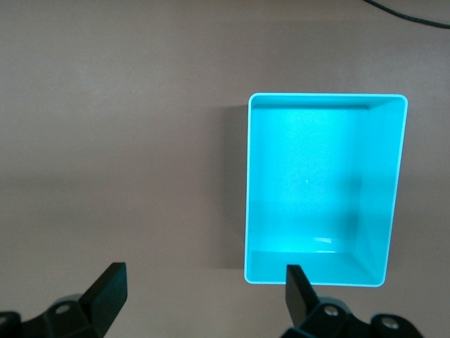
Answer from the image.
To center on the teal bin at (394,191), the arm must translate right.
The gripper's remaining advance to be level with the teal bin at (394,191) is 23 centimetres.
